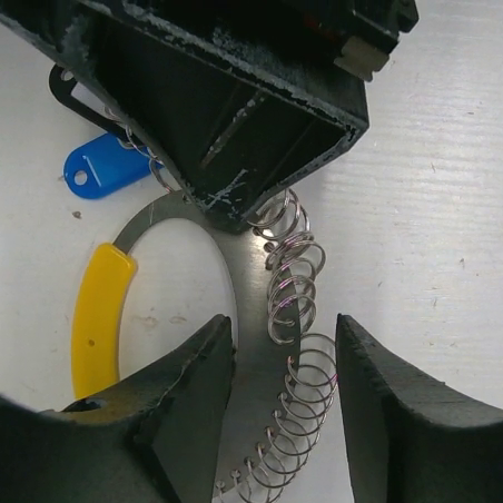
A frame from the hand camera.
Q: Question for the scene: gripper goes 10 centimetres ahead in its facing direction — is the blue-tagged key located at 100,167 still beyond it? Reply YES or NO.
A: NO
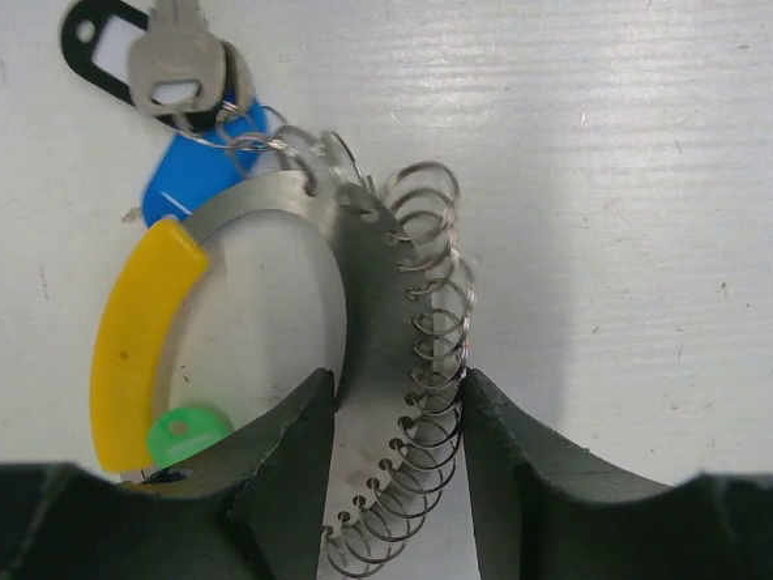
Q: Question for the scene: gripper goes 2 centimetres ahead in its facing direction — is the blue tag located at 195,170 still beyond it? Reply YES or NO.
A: YES
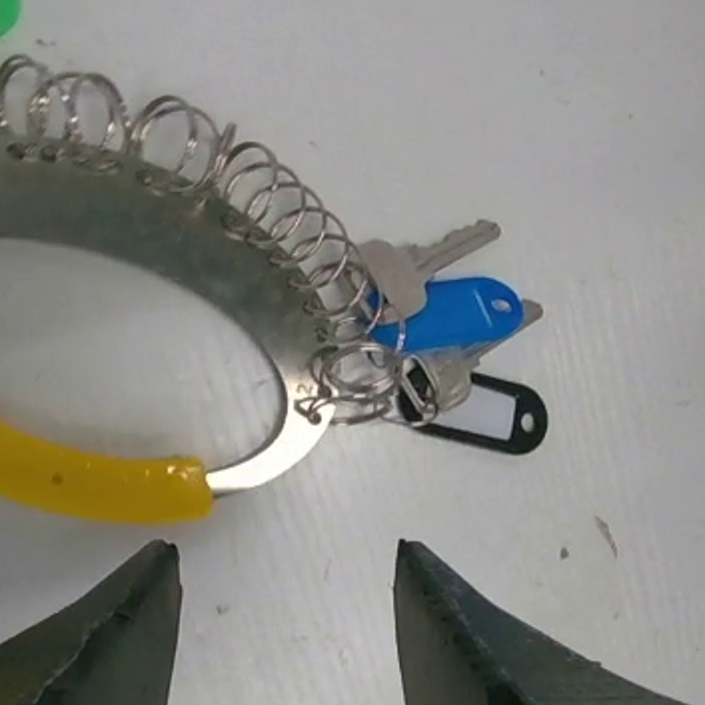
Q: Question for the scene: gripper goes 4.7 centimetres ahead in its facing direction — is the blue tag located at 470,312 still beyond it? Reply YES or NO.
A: YES
